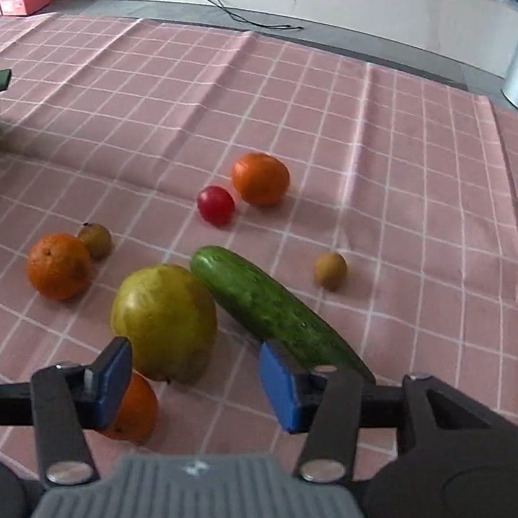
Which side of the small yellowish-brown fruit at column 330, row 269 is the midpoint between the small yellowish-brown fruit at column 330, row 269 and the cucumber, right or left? left
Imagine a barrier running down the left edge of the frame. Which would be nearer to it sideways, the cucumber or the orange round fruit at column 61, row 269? the orange round fruit
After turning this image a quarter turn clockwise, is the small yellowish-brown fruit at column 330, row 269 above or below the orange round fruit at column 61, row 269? below
